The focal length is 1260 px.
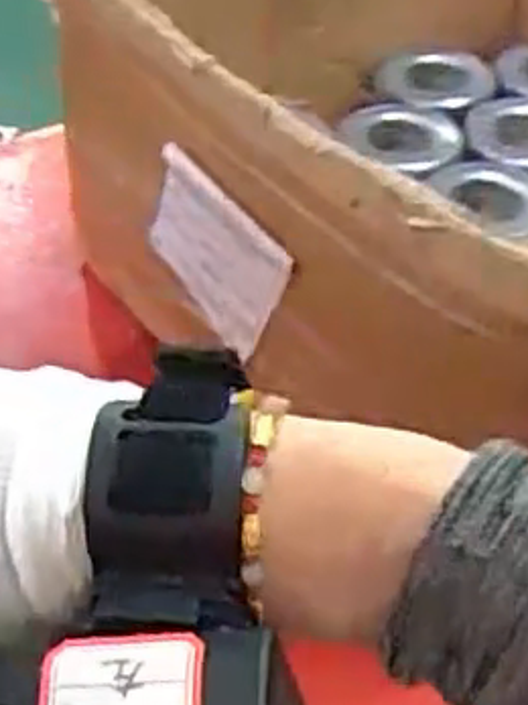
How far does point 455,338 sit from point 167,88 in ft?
0.476

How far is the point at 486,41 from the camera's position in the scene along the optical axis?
0.731m

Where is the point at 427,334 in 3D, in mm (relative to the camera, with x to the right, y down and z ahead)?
(53, -5, 417)

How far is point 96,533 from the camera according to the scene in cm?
28.7

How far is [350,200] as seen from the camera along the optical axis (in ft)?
1.352

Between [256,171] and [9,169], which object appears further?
[9,169]

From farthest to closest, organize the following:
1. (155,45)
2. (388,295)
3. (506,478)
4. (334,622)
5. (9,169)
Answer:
(9,169) > (155,45) > (388,295) > (334,622) > (506,478)

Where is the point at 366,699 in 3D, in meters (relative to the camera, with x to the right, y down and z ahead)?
(0.038, 0.127, 0.455)

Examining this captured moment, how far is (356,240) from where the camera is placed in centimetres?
41.9

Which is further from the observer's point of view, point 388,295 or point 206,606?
point 388,295

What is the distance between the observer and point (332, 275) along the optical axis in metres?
0.440

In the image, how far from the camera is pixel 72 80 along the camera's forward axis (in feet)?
1.775

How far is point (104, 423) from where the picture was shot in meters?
0.289

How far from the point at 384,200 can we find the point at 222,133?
0.078 meters

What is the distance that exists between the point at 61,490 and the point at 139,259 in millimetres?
297

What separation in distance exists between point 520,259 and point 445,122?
0.318m

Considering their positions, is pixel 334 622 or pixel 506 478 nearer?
pixel 506 478

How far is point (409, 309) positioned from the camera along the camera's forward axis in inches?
16.38

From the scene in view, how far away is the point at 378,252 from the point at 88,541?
165 mm

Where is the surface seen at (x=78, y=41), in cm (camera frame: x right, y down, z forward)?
(-7.6, -12.5, 52.0)

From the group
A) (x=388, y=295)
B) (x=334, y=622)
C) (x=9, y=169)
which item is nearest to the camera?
(x=334, y=622)

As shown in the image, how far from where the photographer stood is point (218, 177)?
463 millimetres

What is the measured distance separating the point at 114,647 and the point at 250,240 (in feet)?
0.718
